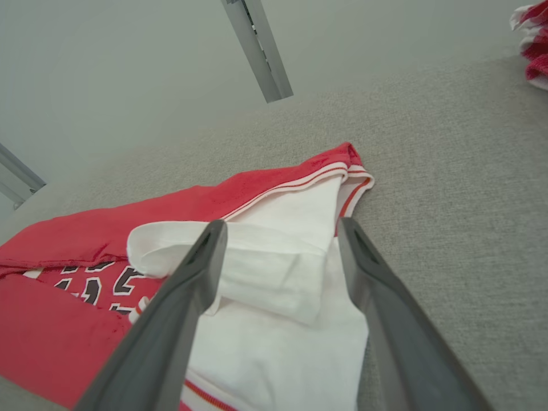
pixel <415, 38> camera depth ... 21.7 in
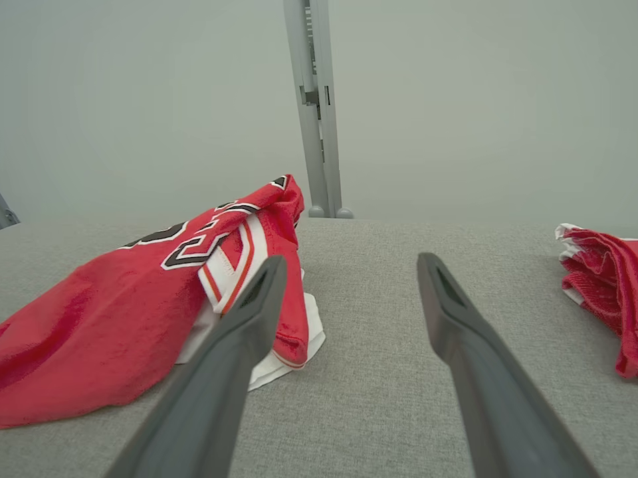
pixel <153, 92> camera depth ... 29.0 in
